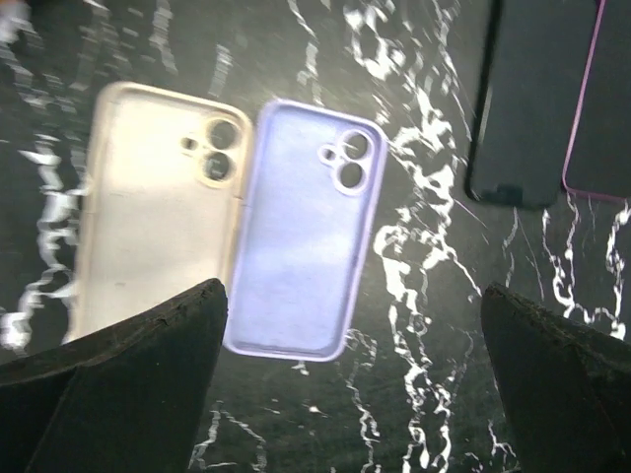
Input: Are the gripper fingertips closer than 240 millimeters to the lavender case at pixel (299, 228)? Yes or no?
Output: Yes
Input: Lateral shift needed to align the end effector with the cream case at pixel (155, 206)? No need to be exact.
Output: Left: 111 millimeters
Input: How much further along its pointing direction must the tool tip go to reach the level of the cream case at pixel (155, 206)? No need to be exact.
Output: 83 millimeters
